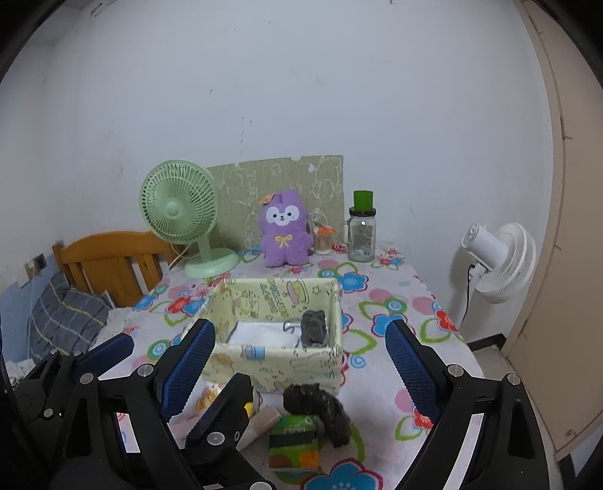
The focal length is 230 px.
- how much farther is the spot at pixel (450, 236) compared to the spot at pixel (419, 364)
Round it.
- Estimated 25 inches.
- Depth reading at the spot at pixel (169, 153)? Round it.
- It's roughly 24 inches from the lens.
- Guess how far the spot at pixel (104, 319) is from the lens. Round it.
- About 27 inches.
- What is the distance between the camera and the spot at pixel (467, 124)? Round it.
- Approximately 21 inches.
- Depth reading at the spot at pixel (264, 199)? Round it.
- Somewhere near 26 inches.
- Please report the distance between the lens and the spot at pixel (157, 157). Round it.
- I'd estimate 25 inches.
